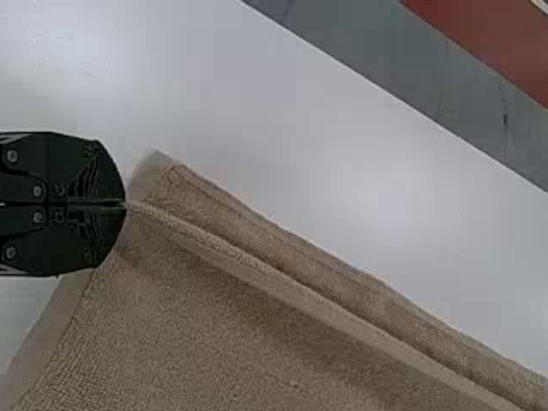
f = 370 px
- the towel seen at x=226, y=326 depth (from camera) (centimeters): 24
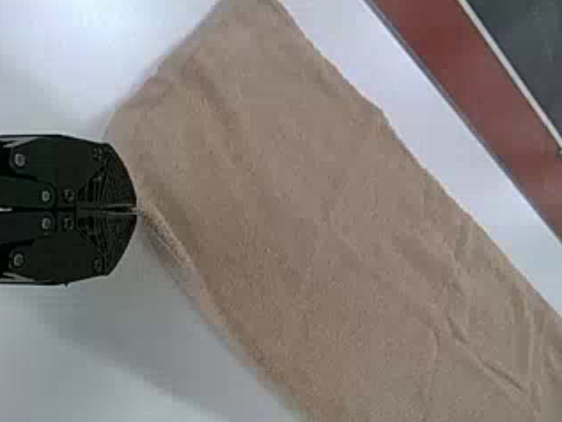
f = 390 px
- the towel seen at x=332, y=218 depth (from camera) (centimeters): 37
